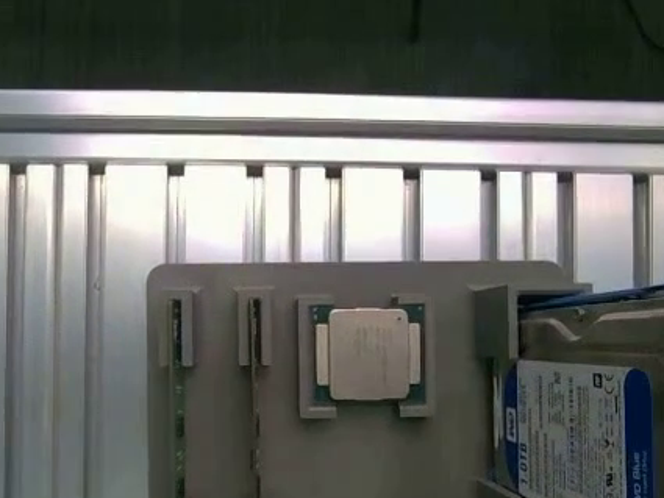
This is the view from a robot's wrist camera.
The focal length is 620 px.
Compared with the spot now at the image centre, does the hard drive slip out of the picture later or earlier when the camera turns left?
earlier
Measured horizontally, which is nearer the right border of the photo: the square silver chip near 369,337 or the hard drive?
the hard drive
